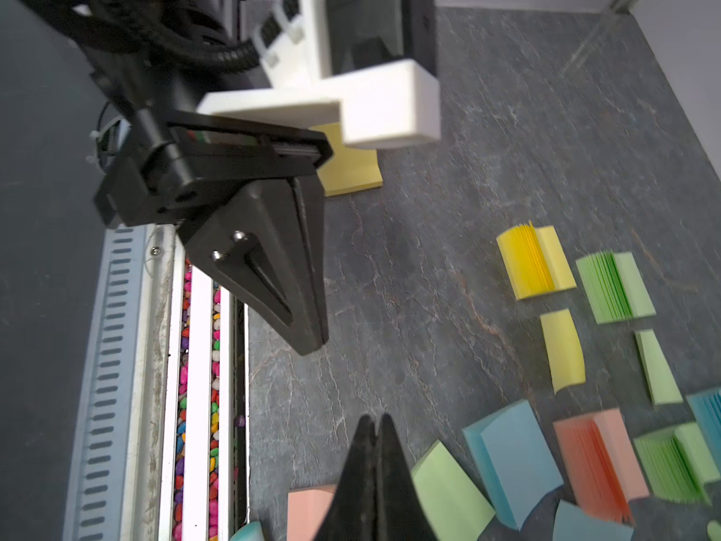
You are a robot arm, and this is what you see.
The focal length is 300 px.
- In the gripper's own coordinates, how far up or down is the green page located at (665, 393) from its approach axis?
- 19.6 centimeters down
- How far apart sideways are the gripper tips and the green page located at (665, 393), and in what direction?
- 33.9 centimeters right
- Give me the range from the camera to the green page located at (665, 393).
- 35.2 centimeters
